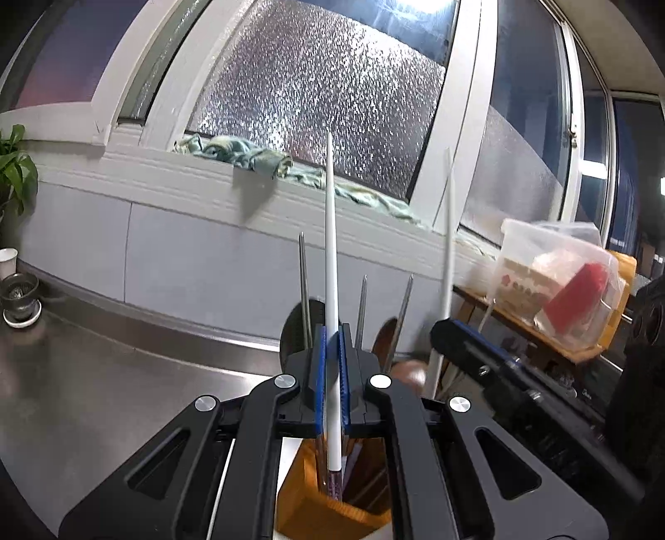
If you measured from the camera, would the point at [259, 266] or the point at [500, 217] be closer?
the point at [259, 266]
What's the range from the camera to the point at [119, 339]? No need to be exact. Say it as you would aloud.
twenty-four centimetres
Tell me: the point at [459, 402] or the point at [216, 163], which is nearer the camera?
the point at [459, 402]
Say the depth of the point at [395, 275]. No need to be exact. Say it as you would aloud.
thirty-five centimetres
